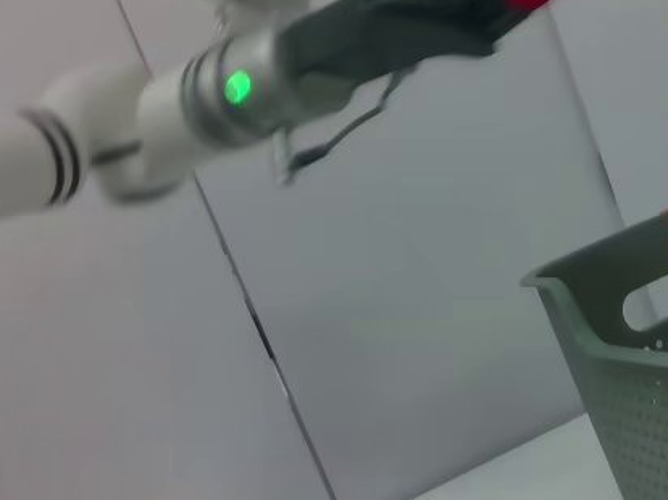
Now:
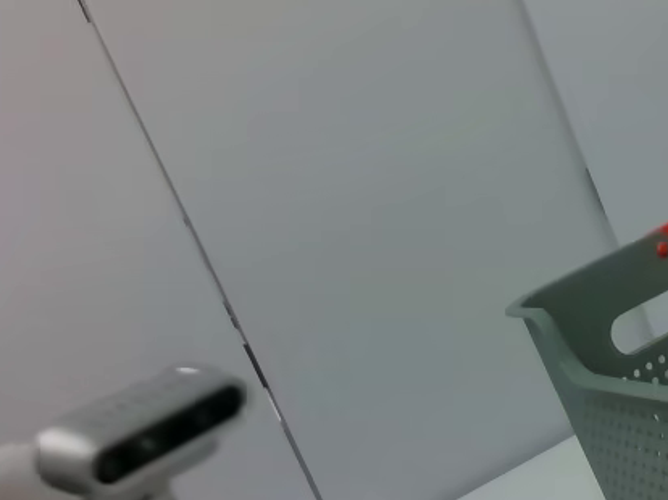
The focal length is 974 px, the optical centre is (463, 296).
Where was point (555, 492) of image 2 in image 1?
[558, 471]
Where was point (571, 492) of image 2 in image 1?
[575, 471]
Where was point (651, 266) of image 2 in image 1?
[664, 244]
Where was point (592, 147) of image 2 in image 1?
[606, 130]
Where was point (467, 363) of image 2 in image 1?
[473, 342]
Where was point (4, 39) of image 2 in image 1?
[22, 0]
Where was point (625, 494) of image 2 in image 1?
[633, 466]
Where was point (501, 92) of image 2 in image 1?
[516, 72]
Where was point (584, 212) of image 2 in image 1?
[595, 194]
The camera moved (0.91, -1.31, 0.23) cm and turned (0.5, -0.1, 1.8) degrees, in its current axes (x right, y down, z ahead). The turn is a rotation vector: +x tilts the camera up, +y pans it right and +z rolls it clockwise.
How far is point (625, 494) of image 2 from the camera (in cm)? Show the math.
Match in image 1: (633, 466)
Lens distortion: small
Corrected for the turn = (633, 466) rotated by (-0.5, 0.1, -1.8) degrees = (640, 469)
Parallax in y = 469 - 494 = -25 px
Pixels from centre = 469 - 296 = 173 px
Depth = (focal length · move down - pixels from centre · move ahead) / parallax = (974 · (-1.31) - 173 · 0.23) / (-25) = (-1275.94 - 39.79) / (-25) = -1315.73 / (-25) = 52.6 cm
